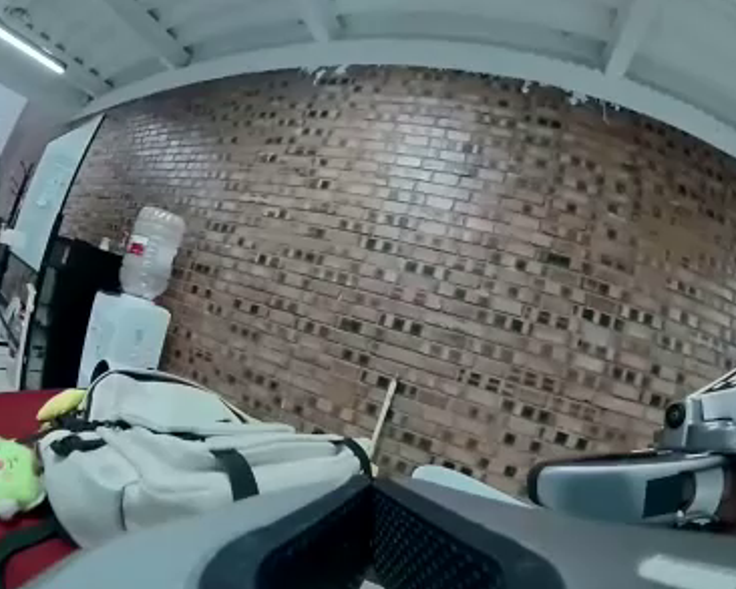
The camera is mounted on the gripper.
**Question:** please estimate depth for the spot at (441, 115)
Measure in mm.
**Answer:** Around 1359 millimetres

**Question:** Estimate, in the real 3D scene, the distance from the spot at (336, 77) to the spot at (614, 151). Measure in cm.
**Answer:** Around 148 centimetres

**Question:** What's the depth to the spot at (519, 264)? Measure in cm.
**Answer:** Around 114 centimetres

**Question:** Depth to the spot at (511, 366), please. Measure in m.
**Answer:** Around 1.07 metres

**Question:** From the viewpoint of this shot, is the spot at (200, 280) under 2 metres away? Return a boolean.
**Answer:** True

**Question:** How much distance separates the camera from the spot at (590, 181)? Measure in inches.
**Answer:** Around 45 inches

